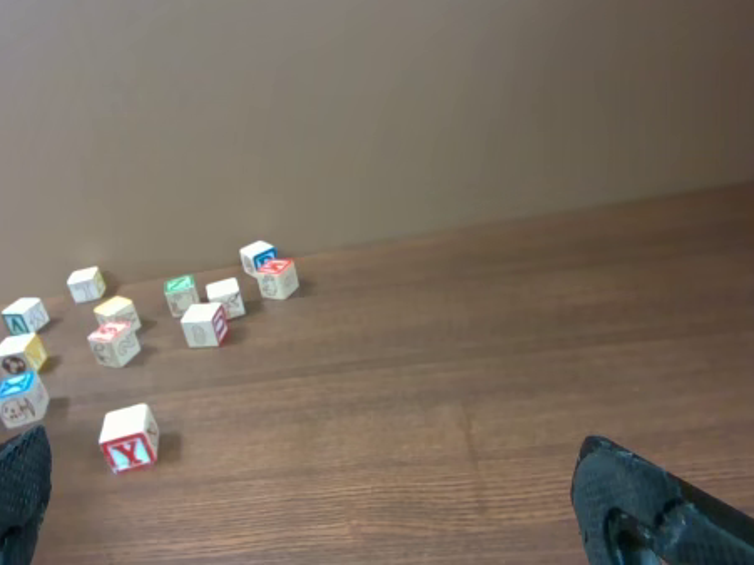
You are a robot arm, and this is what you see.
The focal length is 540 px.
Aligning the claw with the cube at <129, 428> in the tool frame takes 125 millimetres to the left and 183 millimetres down.
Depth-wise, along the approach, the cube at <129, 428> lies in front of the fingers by 214 millimetres.
